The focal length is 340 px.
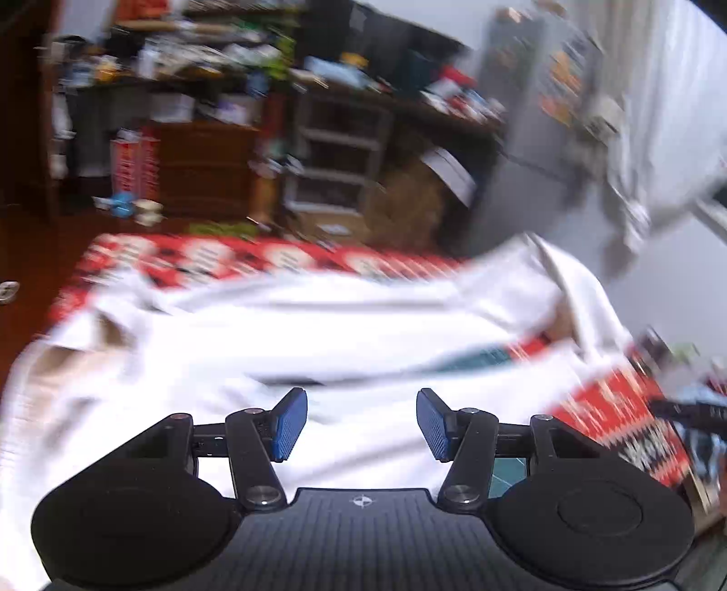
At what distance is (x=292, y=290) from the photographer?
423 millimetres

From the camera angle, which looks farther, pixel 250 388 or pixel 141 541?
pixel 250 388

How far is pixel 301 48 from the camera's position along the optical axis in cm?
103.6

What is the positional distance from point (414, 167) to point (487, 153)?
0.370m

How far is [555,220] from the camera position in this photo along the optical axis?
66.37 inches

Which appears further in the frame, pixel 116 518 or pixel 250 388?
pixel 250 388

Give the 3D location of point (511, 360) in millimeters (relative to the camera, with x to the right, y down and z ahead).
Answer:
(207, 58, 445)

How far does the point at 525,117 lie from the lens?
4.013ft

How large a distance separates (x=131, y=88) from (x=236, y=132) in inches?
33.92

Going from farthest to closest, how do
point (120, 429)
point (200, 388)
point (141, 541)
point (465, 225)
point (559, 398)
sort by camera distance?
point (465, 225) > point (559, 398) > point (200, 388) > point (120, 429) > point (141, 541)

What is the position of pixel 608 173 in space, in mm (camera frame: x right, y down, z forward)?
(1181, -705, 1214)

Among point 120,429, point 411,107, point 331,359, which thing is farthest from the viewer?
point 411,107

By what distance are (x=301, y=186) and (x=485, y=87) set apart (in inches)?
45.54

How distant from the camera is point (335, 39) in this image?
1.020m

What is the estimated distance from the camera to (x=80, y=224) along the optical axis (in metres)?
1.239

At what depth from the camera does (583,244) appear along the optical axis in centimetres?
151.0

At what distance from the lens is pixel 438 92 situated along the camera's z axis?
1.337 metres

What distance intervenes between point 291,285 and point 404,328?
154 millimetres

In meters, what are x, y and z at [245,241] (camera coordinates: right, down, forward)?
(-0.191, -0.124, 0.509)

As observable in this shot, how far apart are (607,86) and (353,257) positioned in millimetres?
1637

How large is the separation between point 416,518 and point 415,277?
511 millimetres

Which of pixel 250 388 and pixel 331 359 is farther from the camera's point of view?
pixel 331 359

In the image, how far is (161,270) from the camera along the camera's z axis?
0.404m
